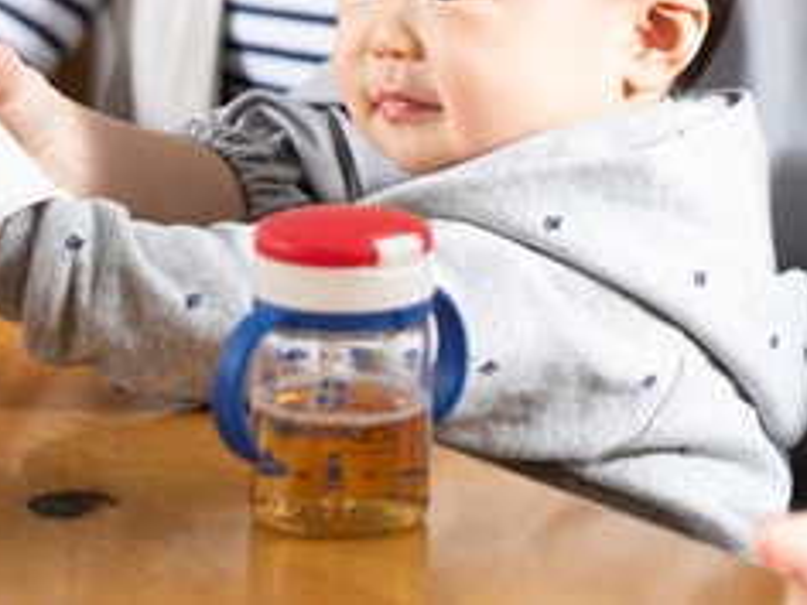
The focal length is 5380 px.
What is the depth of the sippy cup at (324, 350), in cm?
174.1
